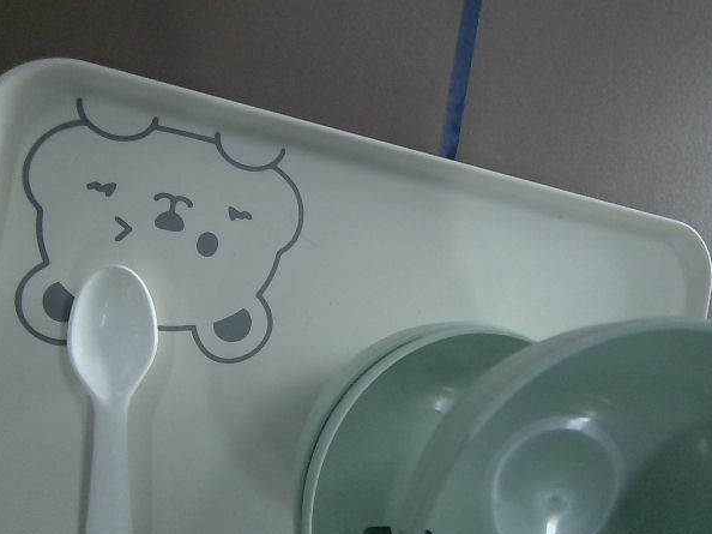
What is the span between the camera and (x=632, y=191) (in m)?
0.322

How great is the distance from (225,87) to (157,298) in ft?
0.315

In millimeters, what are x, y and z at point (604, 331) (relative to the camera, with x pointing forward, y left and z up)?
(175, -78, -20)

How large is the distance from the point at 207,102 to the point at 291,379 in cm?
12.8

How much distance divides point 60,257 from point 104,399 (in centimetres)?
6.0

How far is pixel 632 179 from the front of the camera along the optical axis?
322 millimetres

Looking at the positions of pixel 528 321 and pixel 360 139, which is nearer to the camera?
pixel 360 139

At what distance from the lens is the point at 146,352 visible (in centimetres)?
23.0

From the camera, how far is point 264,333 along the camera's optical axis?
9.98 inches

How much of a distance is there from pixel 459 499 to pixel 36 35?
234 mm

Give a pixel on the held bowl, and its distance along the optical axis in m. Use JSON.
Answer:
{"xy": [598, 451], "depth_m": 0.197}

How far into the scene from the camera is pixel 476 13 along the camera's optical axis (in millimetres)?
283

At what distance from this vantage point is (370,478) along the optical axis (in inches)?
8.47

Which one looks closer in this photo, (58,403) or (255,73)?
(58,403)

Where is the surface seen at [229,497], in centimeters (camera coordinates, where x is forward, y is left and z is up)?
(25.2, 5.7, -10.3)

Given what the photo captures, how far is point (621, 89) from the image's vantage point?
0.316 meters

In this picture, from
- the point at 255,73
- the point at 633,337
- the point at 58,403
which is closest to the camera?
the point at 633,337

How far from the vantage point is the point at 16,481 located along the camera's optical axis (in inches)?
8.77
